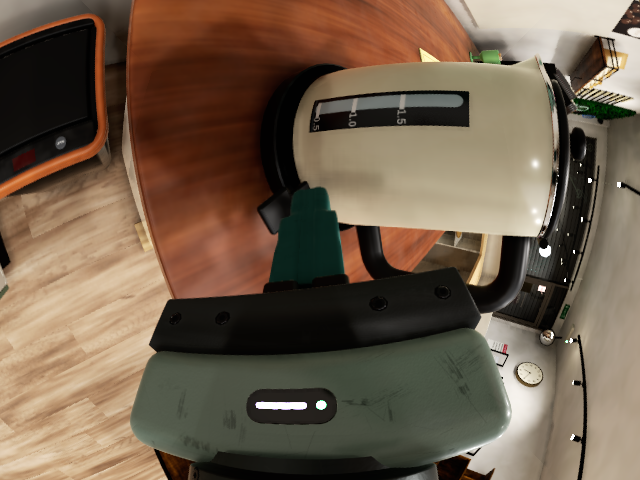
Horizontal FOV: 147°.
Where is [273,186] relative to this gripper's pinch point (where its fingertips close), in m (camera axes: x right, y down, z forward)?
(-0.036, -0.027, 0.057)

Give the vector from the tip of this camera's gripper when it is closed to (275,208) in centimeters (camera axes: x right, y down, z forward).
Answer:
(-2.8, -0.3, 2.4)

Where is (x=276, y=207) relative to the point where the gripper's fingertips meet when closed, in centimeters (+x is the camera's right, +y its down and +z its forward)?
(-2.7, -0.4, 2.5)

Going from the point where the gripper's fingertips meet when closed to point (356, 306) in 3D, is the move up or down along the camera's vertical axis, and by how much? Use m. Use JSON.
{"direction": "down", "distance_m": 0.037}

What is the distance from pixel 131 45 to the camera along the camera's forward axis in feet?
0.328

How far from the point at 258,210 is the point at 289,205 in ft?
0.086

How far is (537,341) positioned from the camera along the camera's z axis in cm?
309.6

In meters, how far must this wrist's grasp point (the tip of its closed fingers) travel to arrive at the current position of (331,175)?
0.037

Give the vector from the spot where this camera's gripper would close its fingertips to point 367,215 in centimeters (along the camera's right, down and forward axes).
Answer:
(4.1, 0.1, 3.9)

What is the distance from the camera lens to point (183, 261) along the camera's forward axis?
0.563ft

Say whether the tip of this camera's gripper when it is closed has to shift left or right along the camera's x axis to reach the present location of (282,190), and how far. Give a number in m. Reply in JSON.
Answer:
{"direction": "left", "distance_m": 0.024}

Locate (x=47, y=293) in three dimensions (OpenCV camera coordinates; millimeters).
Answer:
(-1078, 212, 536)

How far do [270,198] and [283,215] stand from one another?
17 millimetres

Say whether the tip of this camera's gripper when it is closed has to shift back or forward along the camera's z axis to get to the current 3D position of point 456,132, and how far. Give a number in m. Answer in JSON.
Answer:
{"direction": "back", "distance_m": 0.041}

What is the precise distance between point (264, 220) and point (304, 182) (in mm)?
46

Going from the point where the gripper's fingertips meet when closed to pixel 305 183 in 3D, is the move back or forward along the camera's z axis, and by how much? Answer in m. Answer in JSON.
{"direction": "forward", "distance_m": 0.041}

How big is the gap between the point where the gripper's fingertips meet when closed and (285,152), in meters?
0.071

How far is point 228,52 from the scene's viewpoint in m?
0.154

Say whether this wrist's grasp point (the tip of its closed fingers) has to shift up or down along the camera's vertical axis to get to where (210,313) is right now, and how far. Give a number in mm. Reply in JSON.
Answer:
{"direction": "down", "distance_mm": 41}

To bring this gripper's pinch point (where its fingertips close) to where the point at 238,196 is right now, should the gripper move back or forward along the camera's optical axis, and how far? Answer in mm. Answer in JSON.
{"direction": "forward", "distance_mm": 44}
